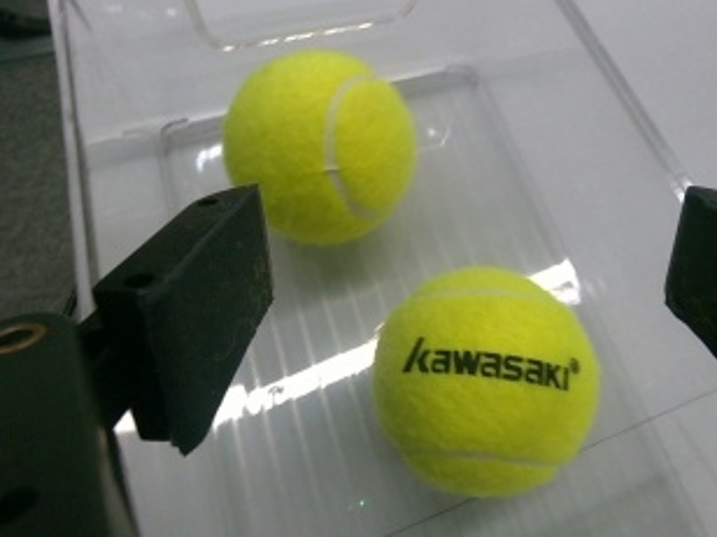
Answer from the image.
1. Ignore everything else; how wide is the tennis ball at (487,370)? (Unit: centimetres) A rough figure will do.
6 cm
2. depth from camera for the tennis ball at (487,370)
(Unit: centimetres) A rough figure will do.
13 cm
